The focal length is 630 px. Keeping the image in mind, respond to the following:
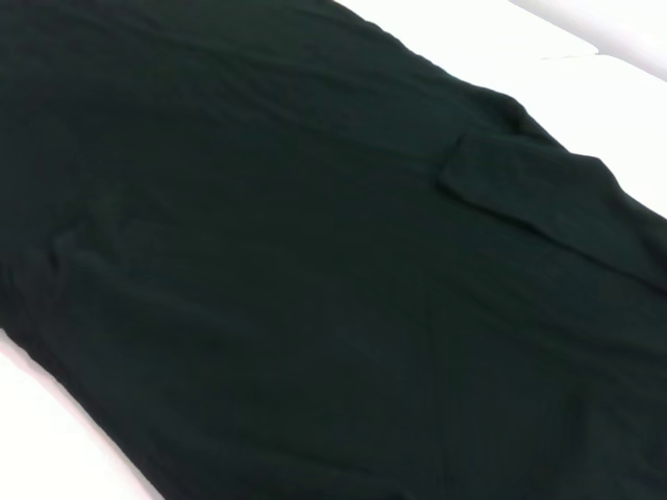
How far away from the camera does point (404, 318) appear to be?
324mm

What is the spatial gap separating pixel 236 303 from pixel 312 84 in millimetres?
281

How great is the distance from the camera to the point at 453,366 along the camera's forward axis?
1.008 feet

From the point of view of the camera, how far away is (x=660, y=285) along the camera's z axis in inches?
16.09

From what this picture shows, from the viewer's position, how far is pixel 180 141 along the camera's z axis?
15.86 inches

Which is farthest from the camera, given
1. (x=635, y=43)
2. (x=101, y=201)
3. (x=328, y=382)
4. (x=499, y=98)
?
(x=635, y=43)

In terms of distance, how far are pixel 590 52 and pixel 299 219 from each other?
67.2 cm

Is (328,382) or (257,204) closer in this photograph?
(328,382)

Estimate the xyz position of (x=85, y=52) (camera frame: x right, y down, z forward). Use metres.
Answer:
(-0.173, -0.145, 0.461)

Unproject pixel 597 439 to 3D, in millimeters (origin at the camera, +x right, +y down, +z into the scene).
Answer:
(124, 85, 294)

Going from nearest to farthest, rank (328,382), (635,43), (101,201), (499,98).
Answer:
(328,382) < (101,201) < (499,98) < (635,43)

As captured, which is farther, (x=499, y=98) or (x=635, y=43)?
(x=635, y=43)

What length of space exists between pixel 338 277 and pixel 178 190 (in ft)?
0.346

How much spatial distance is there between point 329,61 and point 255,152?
197 mm

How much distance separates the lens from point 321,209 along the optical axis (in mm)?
380

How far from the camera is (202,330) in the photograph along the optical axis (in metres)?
0.278

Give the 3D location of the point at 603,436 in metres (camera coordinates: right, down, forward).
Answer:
(0.128, 0.085, 0.296)

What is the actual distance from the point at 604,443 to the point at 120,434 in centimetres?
21.2

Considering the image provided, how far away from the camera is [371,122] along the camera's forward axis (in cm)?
50.0

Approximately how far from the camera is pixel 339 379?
280 millimetres

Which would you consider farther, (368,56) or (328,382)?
(368,56)

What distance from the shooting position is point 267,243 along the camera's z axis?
0.342 meters

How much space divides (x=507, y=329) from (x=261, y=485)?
16.7 centimetres
